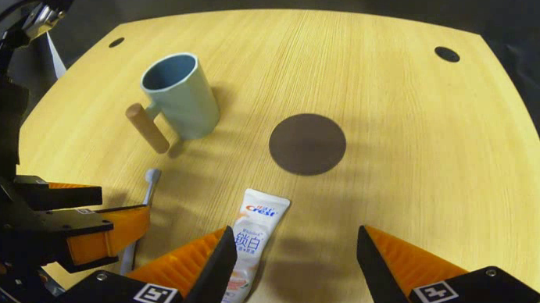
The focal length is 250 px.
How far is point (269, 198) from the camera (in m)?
0.229
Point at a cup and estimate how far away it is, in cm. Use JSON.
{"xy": [198, 111], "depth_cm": 26.2}
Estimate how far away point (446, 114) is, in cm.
29.2
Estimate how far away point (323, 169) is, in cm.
25.2
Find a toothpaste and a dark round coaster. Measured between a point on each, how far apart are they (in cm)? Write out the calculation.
Toothpaste: at (263, 207), depth ≈ 22.1 cm
Dark round coaster: at (309, 138), depth ≈ 27.7 cm
Gap in the image plane ≈ 8.3 cm
Depth gap = 27.7 − 22.1 = 5.6 cm
Distance = √(gap in the image plane² + depth gap²) = √(8.3² + 5.6²) = 10.0 cm
